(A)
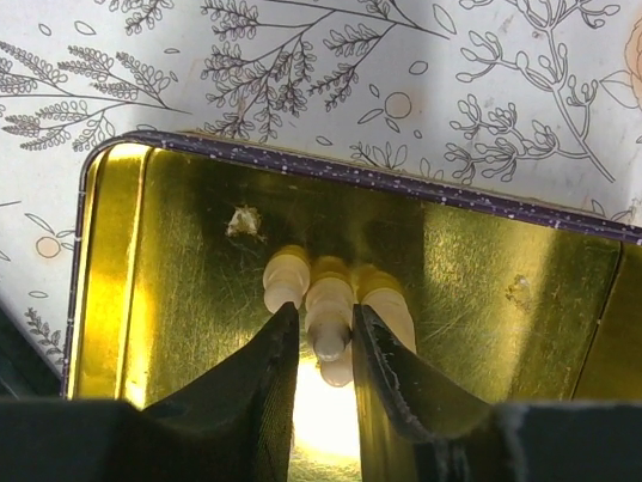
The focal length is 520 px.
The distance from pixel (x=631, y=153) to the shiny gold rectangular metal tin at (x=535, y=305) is 0.063 metres.
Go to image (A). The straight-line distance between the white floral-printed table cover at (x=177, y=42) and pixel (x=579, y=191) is 0.147 metres.
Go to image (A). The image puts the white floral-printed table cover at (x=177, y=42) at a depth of 0.172 metres.
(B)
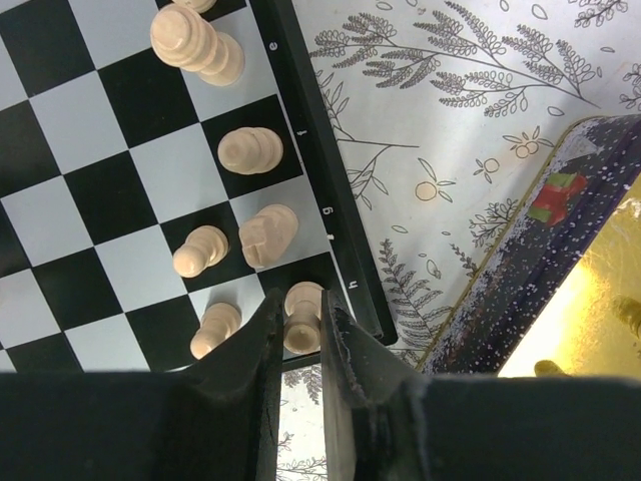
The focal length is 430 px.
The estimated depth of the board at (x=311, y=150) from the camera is 0.165 metres.
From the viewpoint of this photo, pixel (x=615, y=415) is 0.032 metres away.
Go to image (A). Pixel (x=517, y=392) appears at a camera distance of 0.194 metres.
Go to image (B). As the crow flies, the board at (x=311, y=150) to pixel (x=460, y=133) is 0.061 metres.
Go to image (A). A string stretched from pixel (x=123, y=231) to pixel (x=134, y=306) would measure 0.039 metres.
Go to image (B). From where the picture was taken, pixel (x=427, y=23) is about 0.167 metres away.
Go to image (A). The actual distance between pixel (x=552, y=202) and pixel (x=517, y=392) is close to 0.073 metres.
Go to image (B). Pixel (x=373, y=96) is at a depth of 0.175 metres.
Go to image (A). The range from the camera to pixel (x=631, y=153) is 0.178 metres.
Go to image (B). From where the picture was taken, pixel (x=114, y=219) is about 0.176 metres away.
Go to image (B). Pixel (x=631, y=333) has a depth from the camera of 0.185 metres.
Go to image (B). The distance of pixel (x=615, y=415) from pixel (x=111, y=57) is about 0.184 metres.
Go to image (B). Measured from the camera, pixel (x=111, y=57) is 0.161 metres away.
